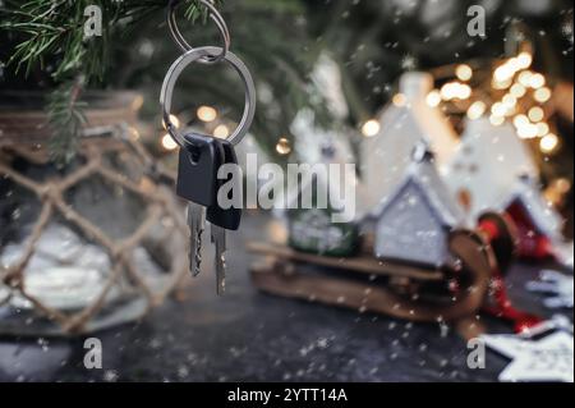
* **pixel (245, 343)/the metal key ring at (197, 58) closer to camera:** the metal key ring at (197, 58)
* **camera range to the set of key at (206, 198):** 34.8 cm
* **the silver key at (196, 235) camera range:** 36.3 cm
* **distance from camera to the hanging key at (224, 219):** 34.7 cm
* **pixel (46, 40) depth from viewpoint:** 39.0 cm
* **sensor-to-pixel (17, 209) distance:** 54.1 cm
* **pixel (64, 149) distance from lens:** 47.7 cm
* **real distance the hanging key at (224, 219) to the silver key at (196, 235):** 2.0 cm
